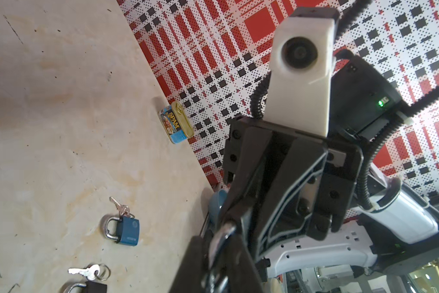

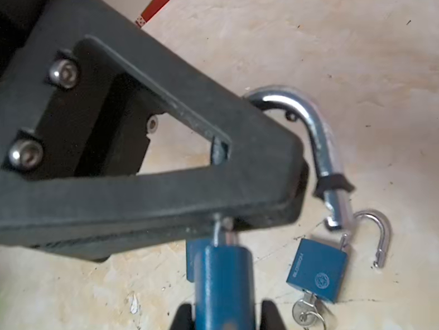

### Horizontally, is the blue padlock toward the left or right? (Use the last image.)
right

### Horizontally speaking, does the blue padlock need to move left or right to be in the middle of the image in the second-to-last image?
right

